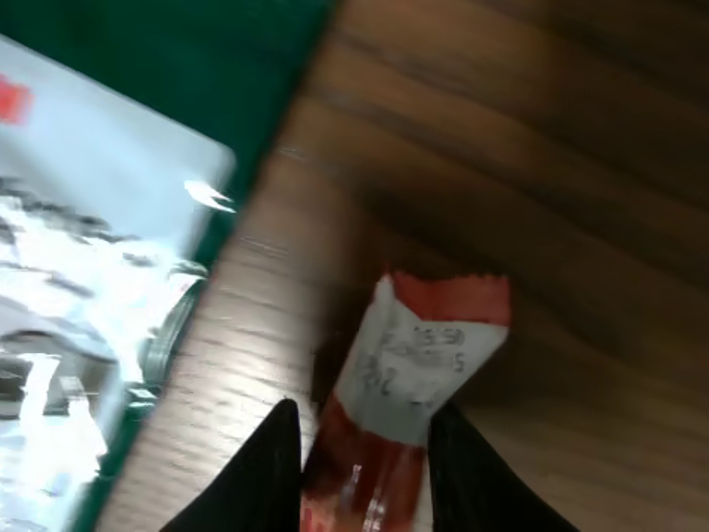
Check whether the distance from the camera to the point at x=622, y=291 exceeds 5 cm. yep
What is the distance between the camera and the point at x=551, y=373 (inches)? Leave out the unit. 4.0
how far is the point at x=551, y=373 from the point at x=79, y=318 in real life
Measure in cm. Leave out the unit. 10.0
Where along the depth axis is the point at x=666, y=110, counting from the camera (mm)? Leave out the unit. 92
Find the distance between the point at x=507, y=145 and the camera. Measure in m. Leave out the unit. 0.096
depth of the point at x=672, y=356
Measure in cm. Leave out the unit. 9.9
